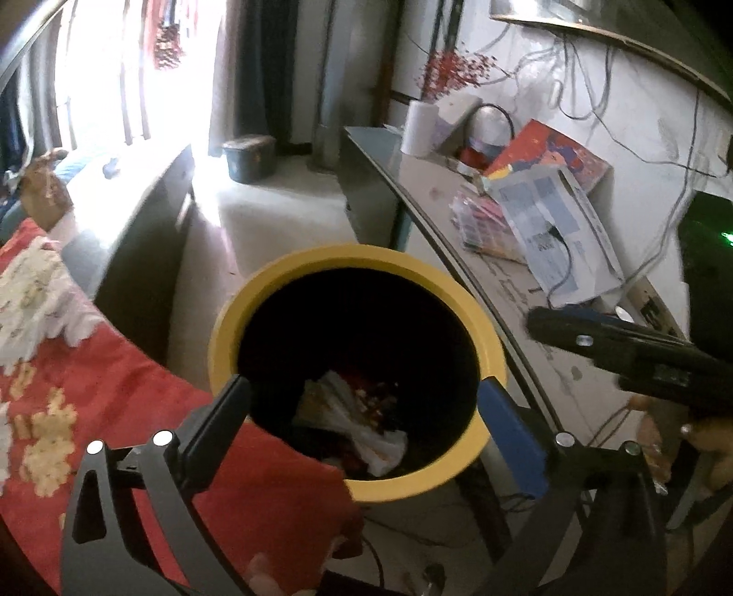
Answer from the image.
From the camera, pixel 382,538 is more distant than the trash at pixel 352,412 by 9.2 cm.
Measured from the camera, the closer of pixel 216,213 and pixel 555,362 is pixel 555,362.
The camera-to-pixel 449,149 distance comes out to 90.3 cm.
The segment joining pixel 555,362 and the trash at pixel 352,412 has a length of 31.3 cm.
